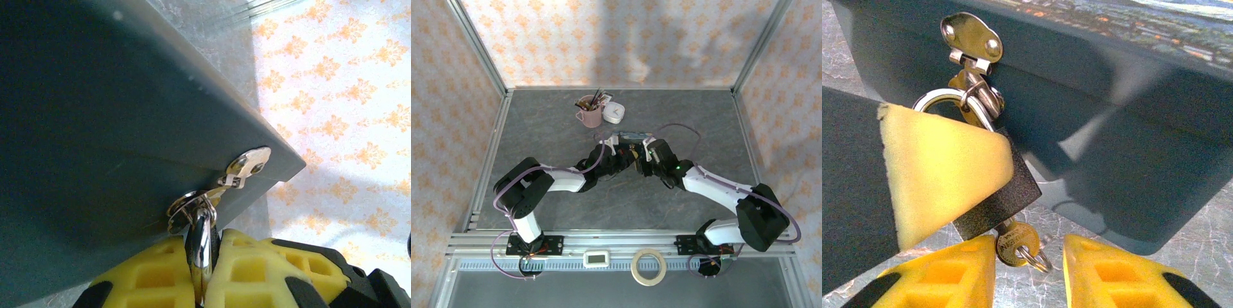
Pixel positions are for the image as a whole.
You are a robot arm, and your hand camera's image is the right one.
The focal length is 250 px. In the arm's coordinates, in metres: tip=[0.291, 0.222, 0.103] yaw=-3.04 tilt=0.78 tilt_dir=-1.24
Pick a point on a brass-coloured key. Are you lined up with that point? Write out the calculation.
Brass-coloured key: pixel (1013, 242)
Spot straight below the gripper: (1033, 245)
Error right in the image ≈ -0.007 m
Error up in the image ≈ 0.002 m
Image right, in the arm's axes = (cos(yaw), sin(yaw)) = (cos(-3.04), sin(-3.04)) = (-0.995, -0.101)
Image up, in the arm's axes = (-sin(yaw), cos(yaw)) = (0.101, -0.995)
Move = error right × image right + error up × image up = -0.007 × (-0.995, -0.101) + 0.002 × (0.101, -0.995) = (0.007, -0.001) m
Goal = tip + move = (0.291, 0.222) + (0.007, -0.001) = (0.298, 0.221) m
Distance to move = √(0.007² + (-0.001)²) = 0.007 m
Lined up (within 0.02 m)? 0.007 < 0.02, so yes
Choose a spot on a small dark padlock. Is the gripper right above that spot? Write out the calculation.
Small dark padlock: pixel (1008, 199)
Spot straight below the gripper: (1033, 245)
Error right in the image ≈ -0.006 m
Error up in the image ≈ 0.017 m
Image right, in the arm's axes = (cos(yaw), sin(yaw)) = (cos(-3.04), sin(-3.04)) = (-0.995, -0.101)
Image up, in the arm's axes = (-sin(yaw), cos(yaw)) = (0.101, -0.995)
Move = error right × image right + error up × image up = -0.006 × (-0.995, -0.101) + 0.017 × (0.101, -0.995) = (0.008, -0.016) m
Goal = tip + move = (0.291, 0.222) + (0.008, -0.016) = (0.299, 0.206) m
Distance to move = √(0.008² + (-0.016)²) = 0.018 m
Lined up (within 0.02 m)? 0.018 < 0.02, so yes
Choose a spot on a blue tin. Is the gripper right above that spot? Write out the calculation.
Blue tin: pixel (1112, 128)
Spot straight below the gripper: (1033, 245)
Error right in the image ≈ 0.031 m
Error up in the image ≈ 0.038 m
Image right, in the arm's axes = (cos(yaw), sin(yaw)) = (cos(-3.04), sin(-3.04)) = (-0.995, -0.101)
Image up, in the arm's axes = (-sin(yaw), cos(yaw)) = (0.101, -0.995)
Move = error right × image right + error up × image up = 0.031 × (-0.995, -0.101) + 0.038 × (0.101, -0.995) = (-0.027, -0.041) m
Goal = tip + move = (0.291, 0.222) + (-0.027, -0.041) = (0.264, 0.181) m
Distance to move = √((-0.027)² + (-0.041)²) = 0.049 m
Lined up (within 0.02 m)? 0.049 ≥ 0.02, so no
